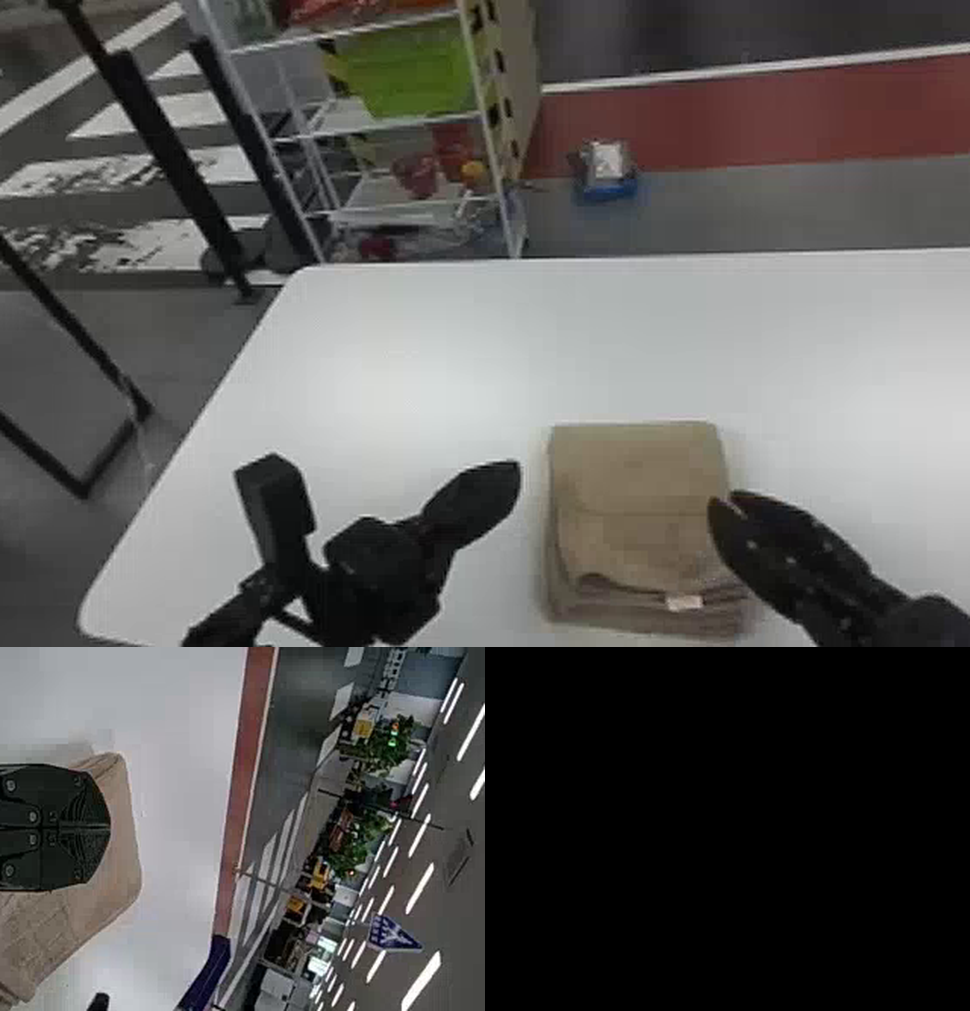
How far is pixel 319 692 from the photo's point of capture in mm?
4896

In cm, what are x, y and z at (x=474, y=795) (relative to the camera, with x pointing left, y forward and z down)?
(-386.0, 569.4, -57.0)

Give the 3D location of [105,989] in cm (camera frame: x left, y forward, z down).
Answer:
(20.5, 47.5, 23.9)

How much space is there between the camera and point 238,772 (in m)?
3.241

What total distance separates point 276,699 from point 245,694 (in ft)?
2.586

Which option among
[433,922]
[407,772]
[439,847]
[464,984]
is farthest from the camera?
[407,772]

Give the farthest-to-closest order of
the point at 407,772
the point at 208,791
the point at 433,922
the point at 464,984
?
the point at 407,772 → the point at 433,922 → the point at 464,984 → the point at 208,791

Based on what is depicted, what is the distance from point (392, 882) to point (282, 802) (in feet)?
18.050

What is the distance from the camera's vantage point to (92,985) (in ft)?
1.443

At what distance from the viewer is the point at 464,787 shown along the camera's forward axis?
648.6cm

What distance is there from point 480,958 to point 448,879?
2.010 meters

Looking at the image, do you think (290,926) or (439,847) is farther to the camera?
(290,926)

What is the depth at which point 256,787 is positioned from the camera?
12.296 ft

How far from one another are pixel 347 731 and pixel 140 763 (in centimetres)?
861.2

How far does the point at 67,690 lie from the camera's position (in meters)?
0.259

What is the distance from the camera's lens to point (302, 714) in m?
4.426

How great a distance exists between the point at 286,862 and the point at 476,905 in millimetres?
3321

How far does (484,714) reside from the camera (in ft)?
22.738

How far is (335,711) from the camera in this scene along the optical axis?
6577 millimetres

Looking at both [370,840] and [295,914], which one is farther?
[370,840]

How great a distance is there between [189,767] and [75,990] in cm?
34.0

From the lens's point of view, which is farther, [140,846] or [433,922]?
[433,922]

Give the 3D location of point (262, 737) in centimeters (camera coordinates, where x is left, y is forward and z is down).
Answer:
(-20.5, 340.7, -94.8)
